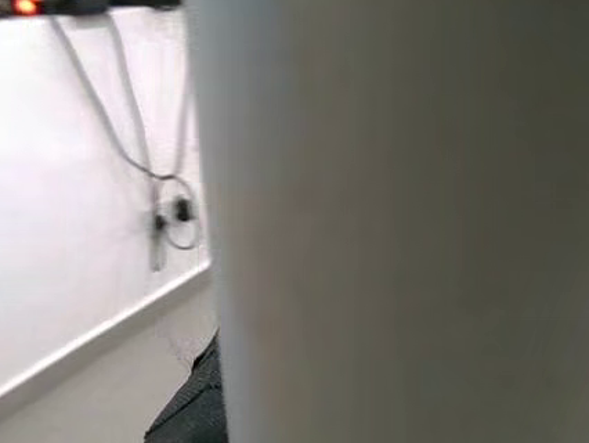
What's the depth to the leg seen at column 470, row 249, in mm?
The camera is 42 mm from the leg seen at column 470, row 249.

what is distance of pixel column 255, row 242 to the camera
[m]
Its depth is about 0.050 m.

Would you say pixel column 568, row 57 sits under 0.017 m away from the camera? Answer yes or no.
No.

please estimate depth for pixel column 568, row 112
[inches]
Looks like 1.5 in.

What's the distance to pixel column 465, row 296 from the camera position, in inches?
I'd say 1.7 in.

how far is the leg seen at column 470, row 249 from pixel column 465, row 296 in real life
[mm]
That's roughly 4 mm.

